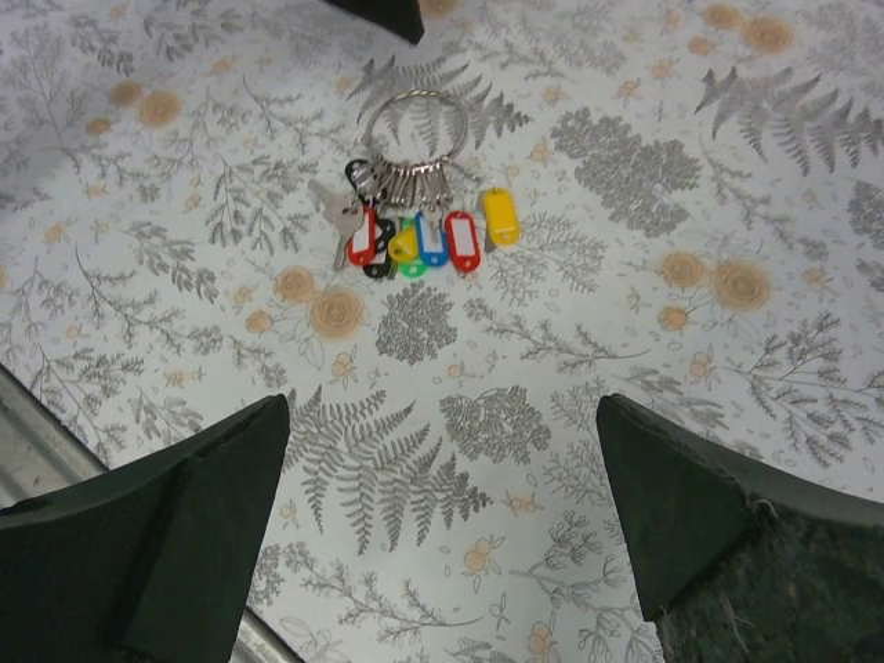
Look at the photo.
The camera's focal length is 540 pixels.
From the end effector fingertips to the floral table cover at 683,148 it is 367 mm.
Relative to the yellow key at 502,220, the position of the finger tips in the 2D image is lower.
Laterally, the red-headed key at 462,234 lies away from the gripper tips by 11 mm to the right.
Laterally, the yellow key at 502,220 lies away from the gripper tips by 41 mm to the right.
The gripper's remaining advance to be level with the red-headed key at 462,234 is 235 mm.
